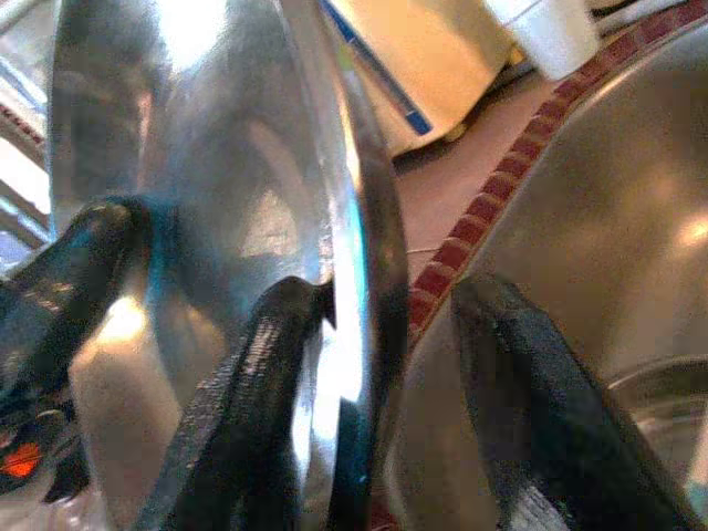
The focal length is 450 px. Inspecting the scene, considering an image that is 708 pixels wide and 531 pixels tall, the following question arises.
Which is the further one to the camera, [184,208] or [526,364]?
[184,208]

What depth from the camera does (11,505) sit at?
157 millimetres

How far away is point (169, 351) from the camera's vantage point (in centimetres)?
17.8

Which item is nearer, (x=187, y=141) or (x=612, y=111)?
(x=187, y=141)

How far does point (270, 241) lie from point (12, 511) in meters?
0.139

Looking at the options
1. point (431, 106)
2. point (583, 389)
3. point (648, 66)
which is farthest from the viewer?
point (431, 106)

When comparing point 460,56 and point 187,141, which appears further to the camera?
point 460,56

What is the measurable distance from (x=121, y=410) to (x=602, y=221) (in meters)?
0.291

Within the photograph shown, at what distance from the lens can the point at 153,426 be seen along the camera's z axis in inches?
6.92

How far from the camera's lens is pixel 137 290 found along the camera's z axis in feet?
0.595

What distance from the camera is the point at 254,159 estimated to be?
0.130 metres

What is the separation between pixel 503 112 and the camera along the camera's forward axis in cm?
33.9

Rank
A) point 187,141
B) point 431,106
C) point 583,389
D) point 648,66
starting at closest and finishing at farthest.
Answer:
point 583,389
point 187,141
point 648,66
point 431,106

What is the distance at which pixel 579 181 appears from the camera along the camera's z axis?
28.2cm

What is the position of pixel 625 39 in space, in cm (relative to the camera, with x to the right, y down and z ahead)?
(17.2, -14.0, 27.7)

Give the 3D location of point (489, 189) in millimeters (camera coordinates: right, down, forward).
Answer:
(83, -44, 271)

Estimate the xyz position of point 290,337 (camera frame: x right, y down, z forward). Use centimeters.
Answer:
(-1.0, 1.3, 7.2)

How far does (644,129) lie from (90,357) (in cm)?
32.7

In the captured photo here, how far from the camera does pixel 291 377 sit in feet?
0.223

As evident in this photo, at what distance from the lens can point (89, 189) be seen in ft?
0.618

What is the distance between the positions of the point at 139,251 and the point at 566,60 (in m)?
0.288

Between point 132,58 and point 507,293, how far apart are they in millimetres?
153

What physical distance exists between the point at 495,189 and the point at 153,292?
0.199 metres
